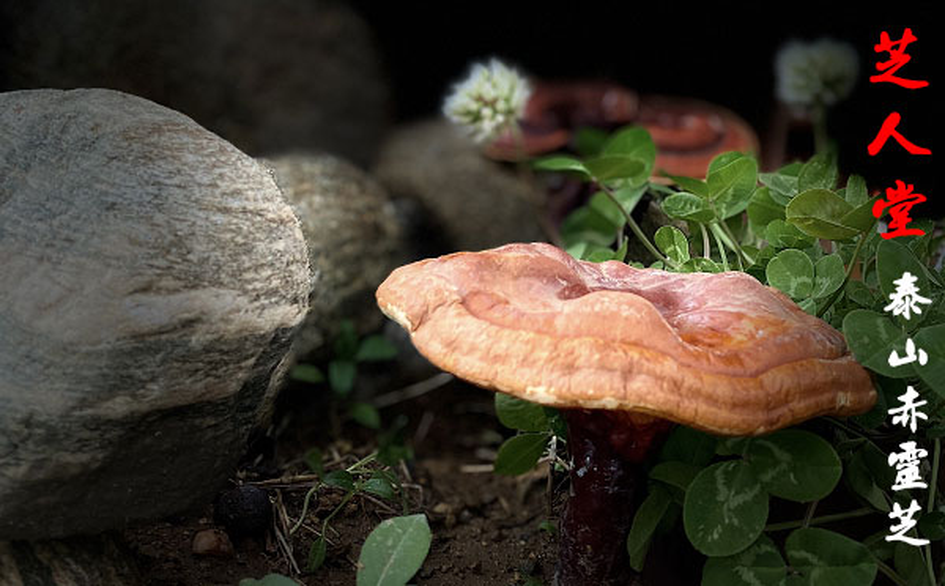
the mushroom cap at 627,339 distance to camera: 0.268 m
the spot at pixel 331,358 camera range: 0.451 m
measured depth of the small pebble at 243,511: 0.328 m
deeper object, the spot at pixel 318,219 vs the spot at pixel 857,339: The spot at pixel 318,219
